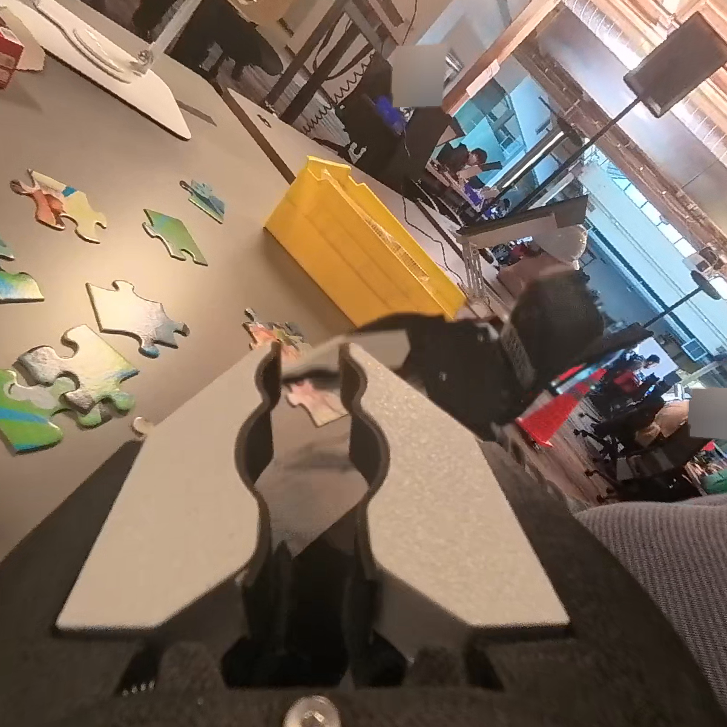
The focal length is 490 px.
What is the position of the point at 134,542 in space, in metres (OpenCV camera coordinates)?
(-0.035, 0.028, 0.070)

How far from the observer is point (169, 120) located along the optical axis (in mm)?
618

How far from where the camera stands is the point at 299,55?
108.2 centimetres

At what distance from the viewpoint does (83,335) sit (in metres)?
0.28

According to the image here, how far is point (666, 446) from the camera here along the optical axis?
4454mm

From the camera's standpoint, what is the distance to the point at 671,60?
233.7 centimetres

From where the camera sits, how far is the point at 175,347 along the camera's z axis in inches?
13.46

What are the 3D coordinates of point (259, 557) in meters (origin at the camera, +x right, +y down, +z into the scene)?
(-0.016, 0.029, 0.069)

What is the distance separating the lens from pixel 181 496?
0.08 m

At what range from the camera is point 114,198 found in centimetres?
40.8

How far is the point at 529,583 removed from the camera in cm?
7.0

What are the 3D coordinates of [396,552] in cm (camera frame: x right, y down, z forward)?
(0.5, 2.9, 7.2)
